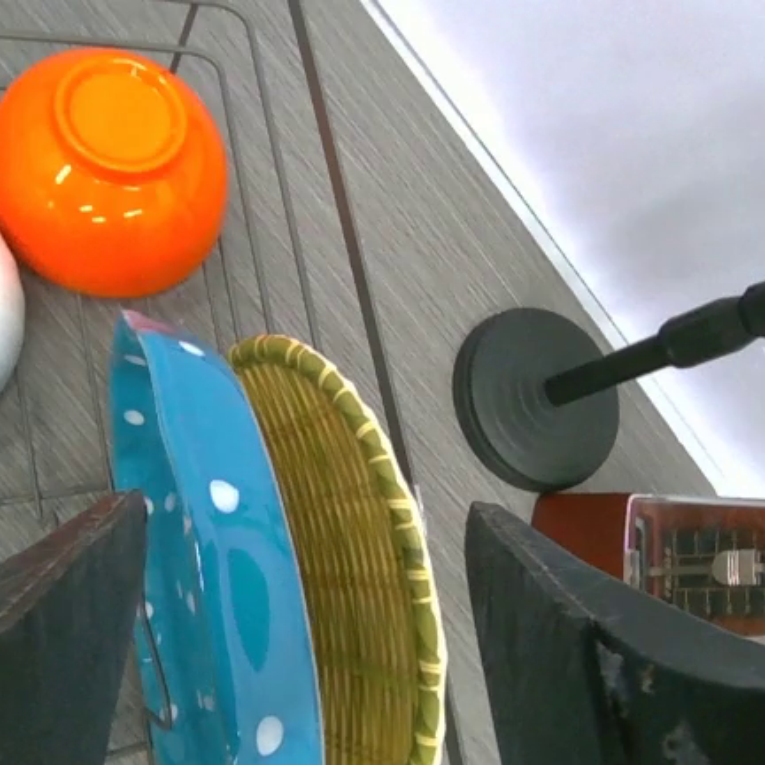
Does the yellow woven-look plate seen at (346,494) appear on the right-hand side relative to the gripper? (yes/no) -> yes
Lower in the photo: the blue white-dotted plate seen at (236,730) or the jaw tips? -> The blue white-dotted plate seen at (236,730) is lower in the photo.
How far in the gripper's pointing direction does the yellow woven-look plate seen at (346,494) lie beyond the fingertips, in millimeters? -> The along-axis distance from the fingertips to the yellow woven-look plate seen at (346,494) works out to 51 mm.
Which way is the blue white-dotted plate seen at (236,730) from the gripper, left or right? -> The blue white-dotted plate seen at (236,730) lies to the gripper's left.
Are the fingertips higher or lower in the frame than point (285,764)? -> In the frame, the fingertips appear higher than point (285,764).
